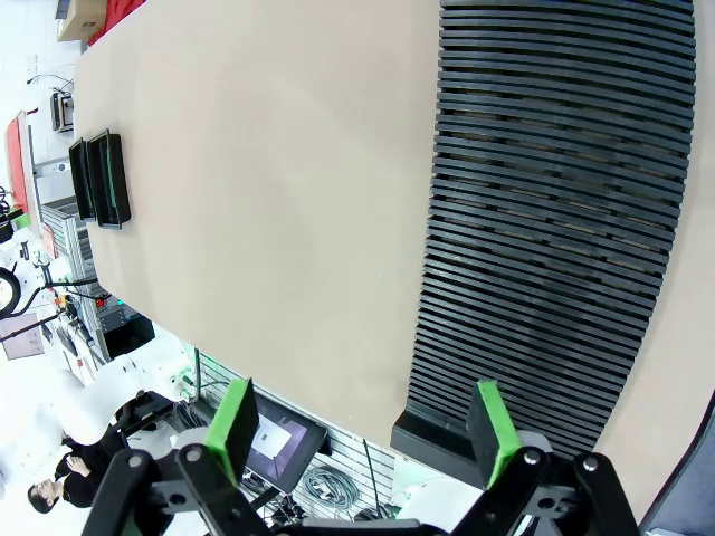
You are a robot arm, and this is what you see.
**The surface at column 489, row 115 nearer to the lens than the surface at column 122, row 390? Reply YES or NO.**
YES

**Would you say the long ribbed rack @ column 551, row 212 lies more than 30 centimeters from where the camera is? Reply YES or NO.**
NO

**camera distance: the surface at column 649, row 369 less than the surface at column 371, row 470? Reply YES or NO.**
YES

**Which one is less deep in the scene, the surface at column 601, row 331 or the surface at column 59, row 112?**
the surface at column 601, row 331

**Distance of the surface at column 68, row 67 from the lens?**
around 238 centimeters

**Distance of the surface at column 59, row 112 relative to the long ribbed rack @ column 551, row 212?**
around 353 centimeters

